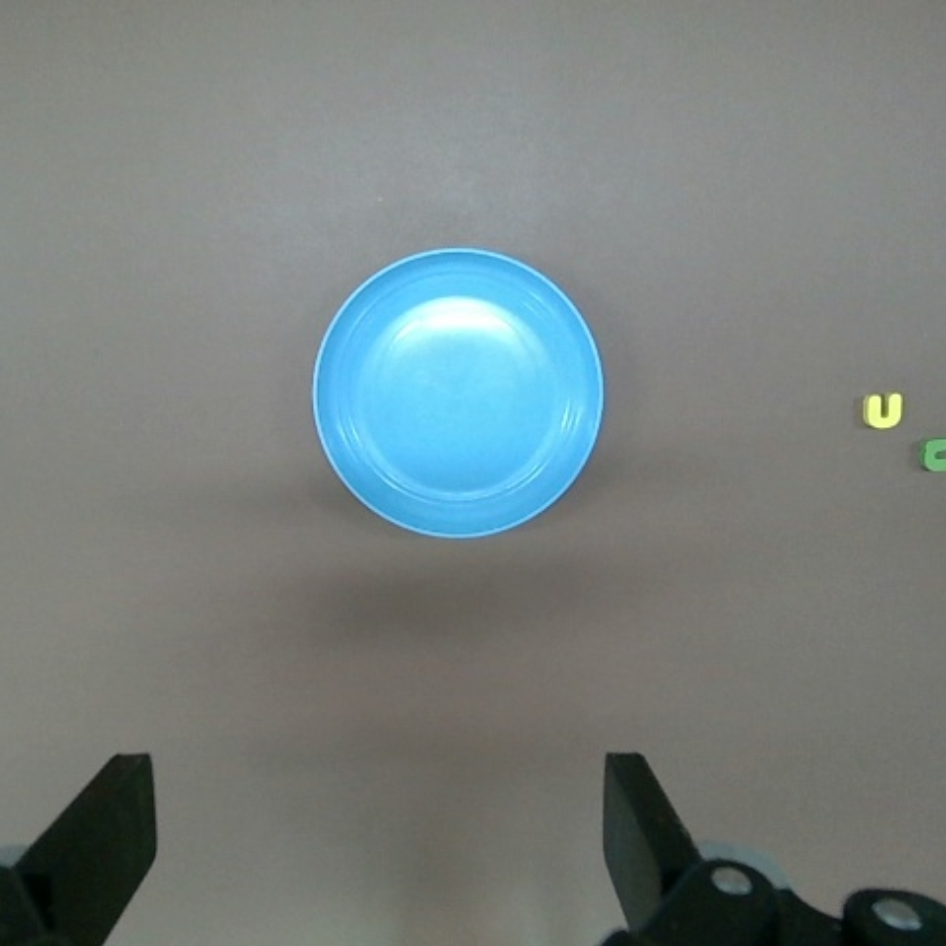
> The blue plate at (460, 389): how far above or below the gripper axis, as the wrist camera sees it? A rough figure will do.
Up 94 millimetres
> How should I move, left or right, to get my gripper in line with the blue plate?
Right
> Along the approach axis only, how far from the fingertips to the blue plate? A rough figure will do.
383 millimetres
